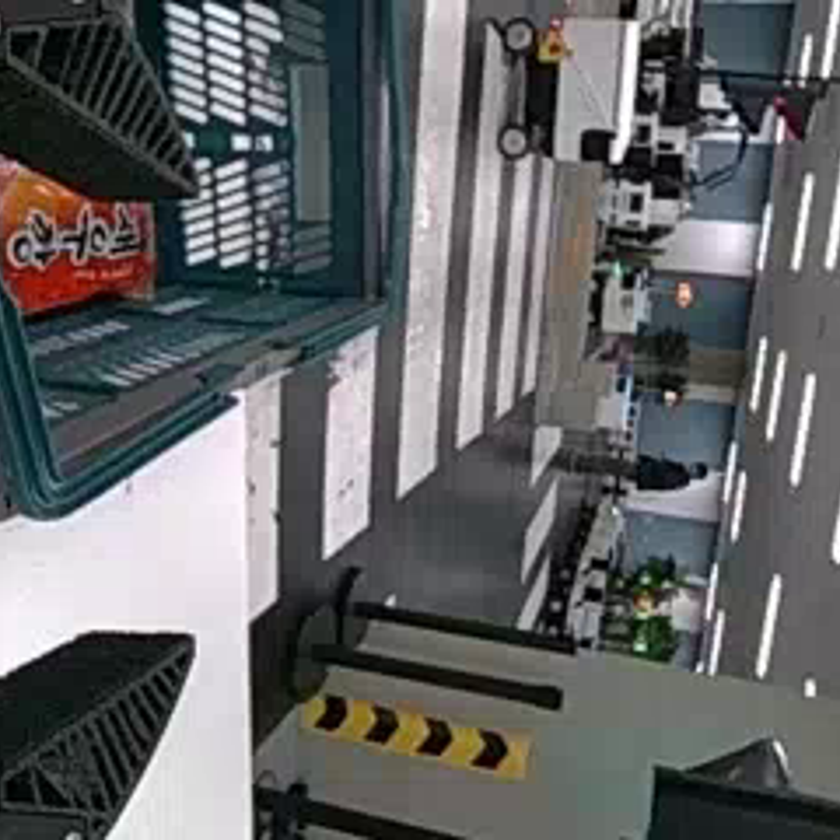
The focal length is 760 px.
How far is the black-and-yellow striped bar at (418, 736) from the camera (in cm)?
260.9
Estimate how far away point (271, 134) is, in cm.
45.5
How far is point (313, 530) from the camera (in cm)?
255.7
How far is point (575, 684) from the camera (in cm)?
291.7
